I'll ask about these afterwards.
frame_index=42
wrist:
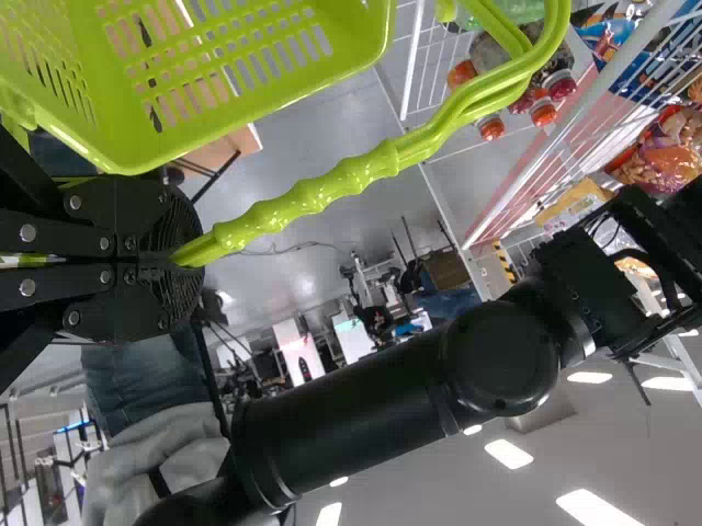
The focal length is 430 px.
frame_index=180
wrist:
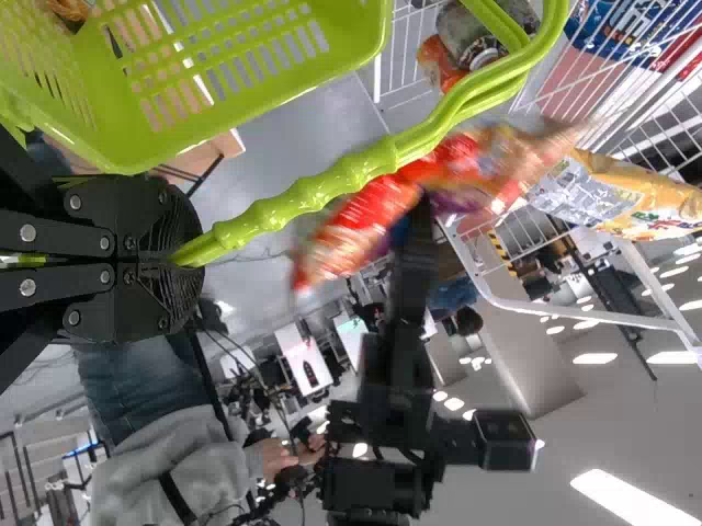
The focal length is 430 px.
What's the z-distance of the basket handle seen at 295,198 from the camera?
It's 0.175m away.
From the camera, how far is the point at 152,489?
Around 0.999m.
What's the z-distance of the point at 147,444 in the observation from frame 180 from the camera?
It's roughly 1.066m from the lens.
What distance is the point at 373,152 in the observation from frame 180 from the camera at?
0.170m from the camera.
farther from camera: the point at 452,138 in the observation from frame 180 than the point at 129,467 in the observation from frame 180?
no
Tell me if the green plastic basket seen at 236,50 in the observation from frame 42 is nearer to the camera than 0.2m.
no
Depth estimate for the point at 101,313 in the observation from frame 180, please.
It's roughly 0.137m from the lens.
